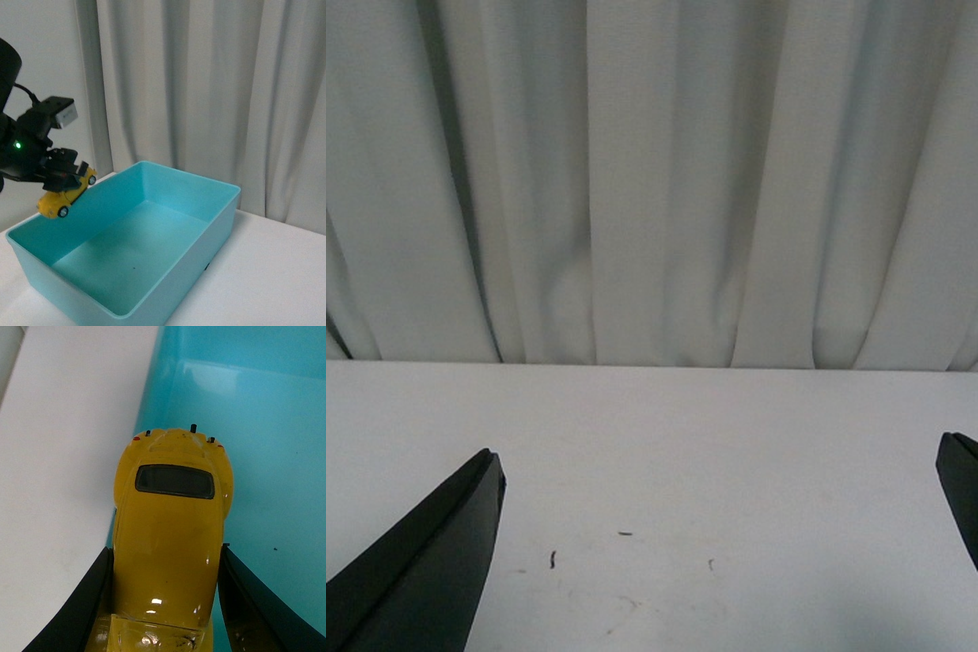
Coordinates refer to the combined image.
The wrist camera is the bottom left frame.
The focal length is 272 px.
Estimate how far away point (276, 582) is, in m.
0.234
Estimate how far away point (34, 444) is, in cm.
28.1
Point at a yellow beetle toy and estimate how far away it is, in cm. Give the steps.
Pixel: (168, 529)
Opposite edges: (113, 537), (222, 541)
Size in the image = sqrt((222 - 113)^2 + (541 - 537)^2) = 109 px
Actual size: about 3.4 cm
Depth = focal length * actual size / size in the image = 272 * 3.4 / 109 = 8.5 cm
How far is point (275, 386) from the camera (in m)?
0.275
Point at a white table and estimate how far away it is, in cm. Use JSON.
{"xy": [40, 496], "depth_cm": 26.7}
